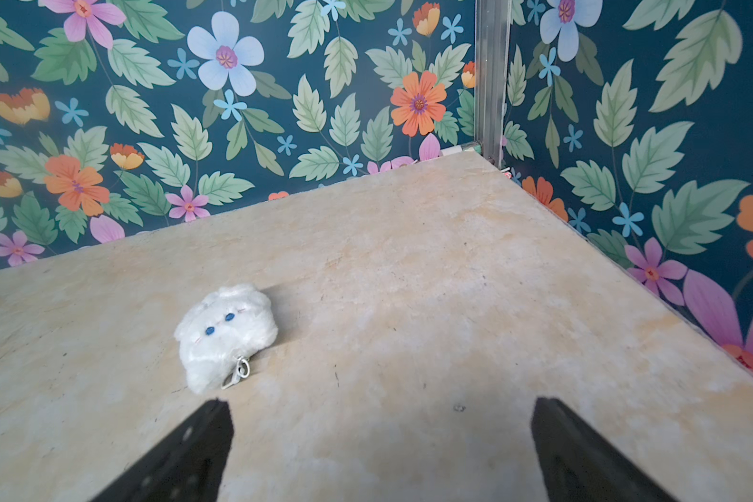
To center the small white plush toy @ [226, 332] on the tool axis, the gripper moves 10.9 cm left and 7.6 cm down.
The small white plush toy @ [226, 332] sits 17.7 cm from the gripper's fingertips.
